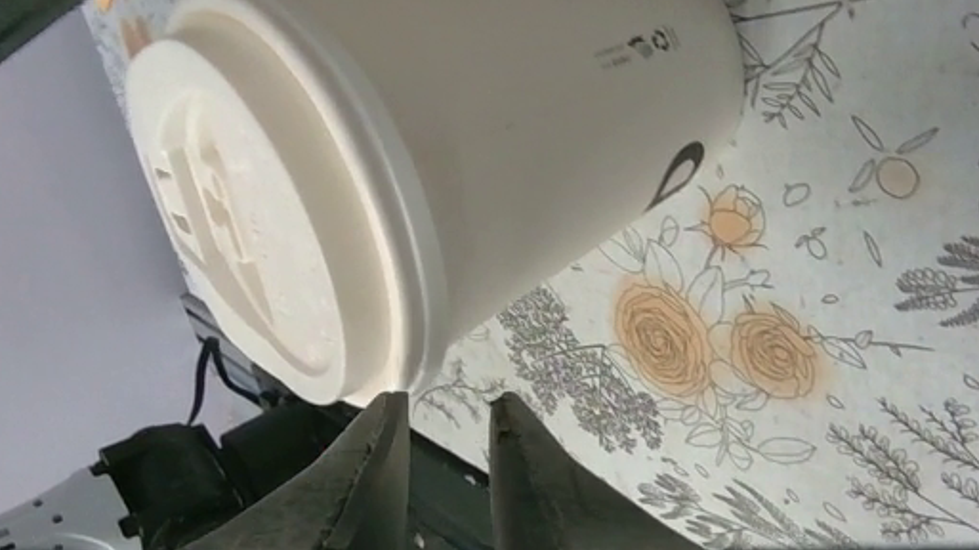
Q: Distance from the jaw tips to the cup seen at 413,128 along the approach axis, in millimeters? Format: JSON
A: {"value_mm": 30}
